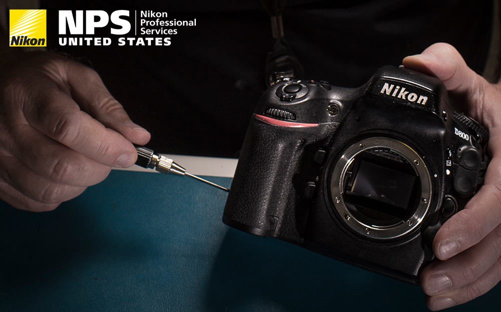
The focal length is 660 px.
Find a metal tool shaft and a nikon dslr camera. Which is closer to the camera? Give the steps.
Metal tool shaft: at (166, 165), depth ≈ 39.1 cm
Nikon dslr camera: at (357, 168), depth ≈ 35.3 cm
Comparison: 35.3 < 39.1
Closer: nikon dslr camera
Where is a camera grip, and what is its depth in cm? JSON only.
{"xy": [270, 177], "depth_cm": 36.4}
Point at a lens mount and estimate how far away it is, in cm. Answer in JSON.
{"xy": [362, 219], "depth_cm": 35.3}
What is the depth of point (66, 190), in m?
0.396
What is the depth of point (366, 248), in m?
0.349
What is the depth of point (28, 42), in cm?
47.0
